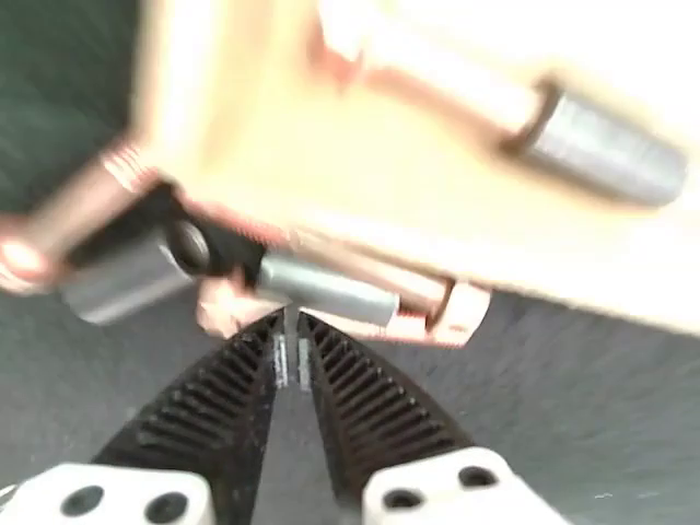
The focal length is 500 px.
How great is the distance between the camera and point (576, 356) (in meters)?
0.147

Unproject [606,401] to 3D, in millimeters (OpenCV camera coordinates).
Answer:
(83, 46, 156)

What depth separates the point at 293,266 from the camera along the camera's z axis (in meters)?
0.133

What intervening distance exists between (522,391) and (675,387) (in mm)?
44

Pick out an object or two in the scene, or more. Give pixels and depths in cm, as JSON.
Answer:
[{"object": "grey sleeve", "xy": [328, 287], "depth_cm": 13.4}, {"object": "copper bolt", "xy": [443, 312], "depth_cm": 13.6}]

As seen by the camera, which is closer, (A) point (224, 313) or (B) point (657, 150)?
(B) point (657, 150)

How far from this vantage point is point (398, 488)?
0.076 metres

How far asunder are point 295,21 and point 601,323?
4.38 inches

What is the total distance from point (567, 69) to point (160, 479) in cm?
10.8

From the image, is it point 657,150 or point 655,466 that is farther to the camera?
point 655,466

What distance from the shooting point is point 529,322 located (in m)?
0.142

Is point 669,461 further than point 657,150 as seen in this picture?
Yes

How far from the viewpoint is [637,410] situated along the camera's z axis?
0.156 meters

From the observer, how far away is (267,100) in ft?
0.364

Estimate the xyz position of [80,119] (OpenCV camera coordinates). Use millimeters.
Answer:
(-62, -32, 120)

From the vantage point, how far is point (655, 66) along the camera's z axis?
102mm

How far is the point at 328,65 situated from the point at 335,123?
0.012m

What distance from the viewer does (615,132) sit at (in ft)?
0.338
